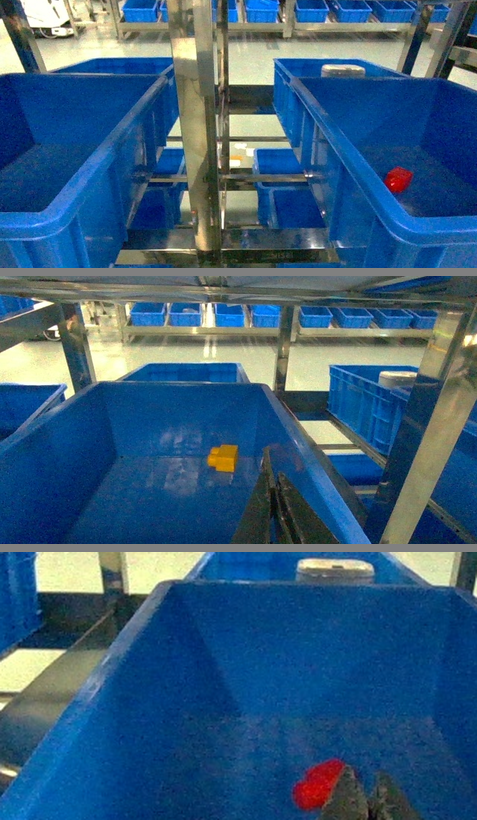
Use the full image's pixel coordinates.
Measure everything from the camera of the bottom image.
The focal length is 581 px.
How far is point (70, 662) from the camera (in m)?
0.844
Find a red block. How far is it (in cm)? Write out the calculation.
Position in the image: (319, 783)
Opposite edges: (302, 809), (328, 759)
Size in the image = √((328 − 302)² + (809 − 759)²) = 56 px
True size ≈ 5.6 cm
Depth = focal length × true size ÷ size in the image = 581 × 5.6 ÷ 56 = 58.1 cm
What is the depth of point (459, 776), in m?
0.619
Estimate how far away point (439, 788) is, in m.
0.596
